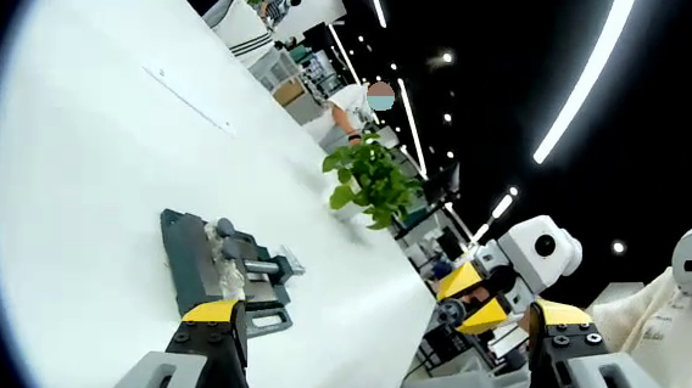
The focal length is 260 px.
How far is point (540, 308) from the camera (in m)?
0.093
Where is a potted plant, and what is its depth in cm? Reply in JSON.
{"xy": [372, 183], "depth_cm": 81.8}
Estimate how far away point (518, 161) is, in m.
3.540
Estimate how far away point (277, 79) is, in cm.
286.2
